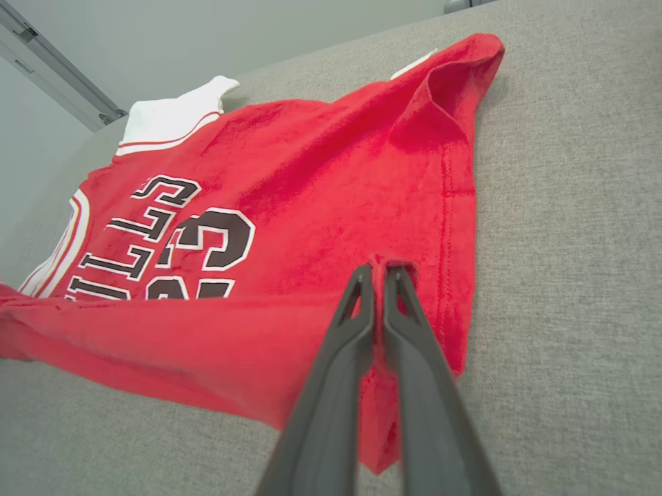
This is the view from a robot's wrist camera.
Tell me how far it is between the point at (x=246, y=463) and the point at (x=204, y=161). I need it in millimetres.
About 214 mm.
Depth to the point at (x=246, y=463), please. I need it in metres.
About 0.166 m.
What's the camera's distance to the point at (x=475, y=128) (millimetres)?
About 199 mm.
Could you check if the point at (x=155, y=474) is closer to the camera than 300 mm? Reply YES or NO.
YES.
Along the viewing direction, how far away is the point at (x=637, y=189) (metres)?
About 0.140 m.
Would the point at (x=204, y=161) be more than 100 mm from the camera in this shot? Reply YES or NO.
YES.
